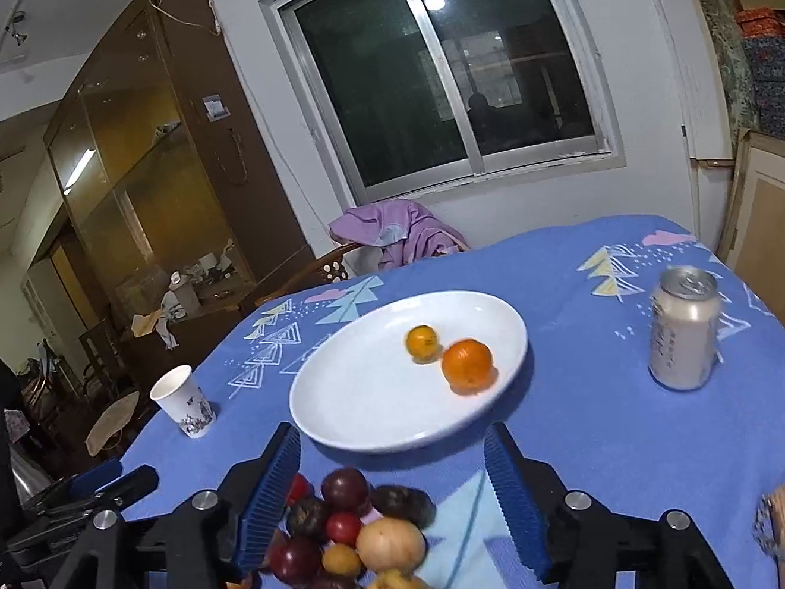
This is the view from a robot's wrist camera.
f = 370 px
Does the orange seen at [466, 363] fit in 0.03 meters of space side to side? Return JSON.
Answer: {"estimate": false}
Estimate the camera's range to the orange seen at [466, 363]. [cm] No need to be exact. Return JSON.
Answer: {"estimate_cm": 32}
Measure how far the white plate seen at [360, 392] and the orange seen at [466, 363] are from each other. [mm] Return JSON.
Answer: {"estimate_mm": 135}
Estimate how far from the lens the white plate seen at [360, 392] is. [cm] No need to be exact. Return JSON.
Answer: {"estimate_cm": 40}
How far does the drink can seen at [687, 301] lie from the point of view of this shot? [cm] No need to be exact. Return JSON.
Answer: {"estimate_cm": 21}
